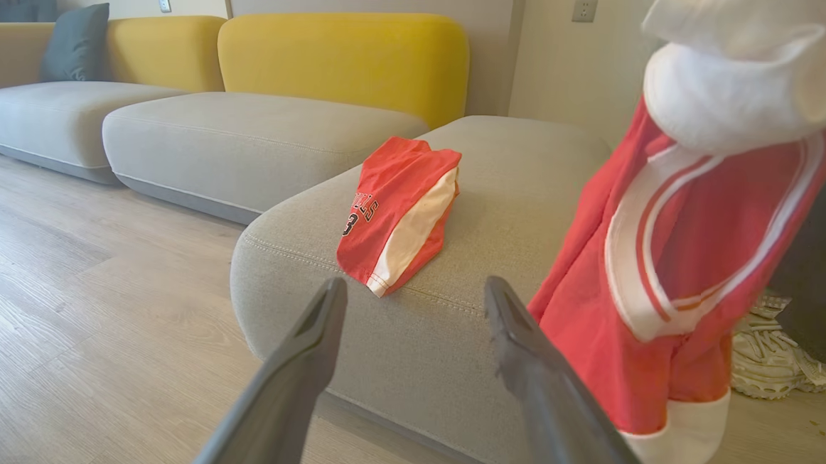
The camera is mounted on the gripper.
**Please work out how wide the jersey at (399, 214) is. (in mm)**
119

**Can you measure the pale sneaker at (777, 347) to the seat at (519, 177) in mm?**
644

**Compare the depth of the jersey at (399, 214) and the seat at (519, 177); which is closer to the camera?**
jersey

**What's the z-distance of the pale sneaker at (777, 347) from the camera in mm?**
675

